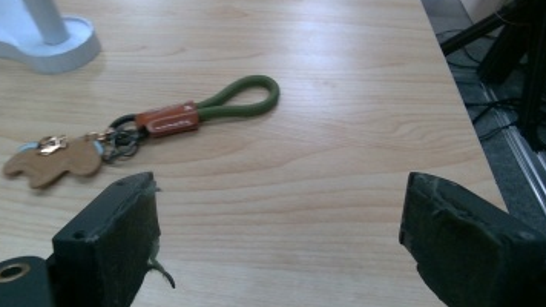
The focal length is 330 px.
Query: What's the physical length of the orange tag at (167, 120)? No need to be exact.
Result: Approximately 4 cm.
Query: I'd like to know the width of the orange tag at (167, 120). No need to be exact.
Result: Approximately 2 cm.
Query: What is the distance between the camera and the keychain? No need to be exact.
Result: Approximately 20 cm.
